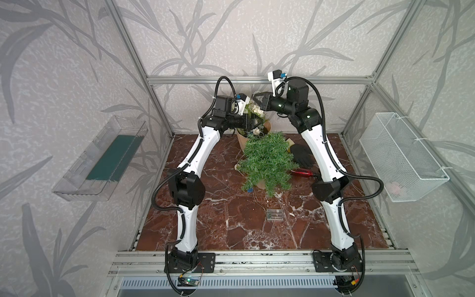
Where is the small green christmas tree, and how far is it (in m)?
(268, 164), 0.759 m
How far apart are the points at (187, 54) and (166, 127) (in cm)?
49.9
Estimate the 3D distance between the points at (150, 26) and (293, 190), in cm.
102.0
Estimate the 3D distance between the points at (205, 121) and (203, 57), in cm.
44.1
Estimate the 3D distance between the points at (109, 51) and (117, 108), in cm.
22.7
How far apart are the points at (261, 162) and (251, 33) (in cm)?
58.2
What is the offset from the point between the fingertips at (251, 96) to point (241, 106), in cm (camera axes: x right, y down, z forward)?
-4.5, 3.1, 3.8
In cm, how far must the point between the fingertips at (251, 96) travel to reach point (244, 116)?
8.9
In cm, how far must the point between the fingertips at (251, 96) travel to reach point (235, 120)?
11.9
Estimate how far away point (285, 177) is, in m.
0.82
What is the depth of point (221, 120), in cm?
64.3
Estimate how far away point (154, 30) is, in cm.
79.9
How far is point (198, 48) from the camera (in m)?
0.87
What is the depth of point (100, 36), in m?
0.69
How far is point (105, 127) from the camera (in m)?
0.71
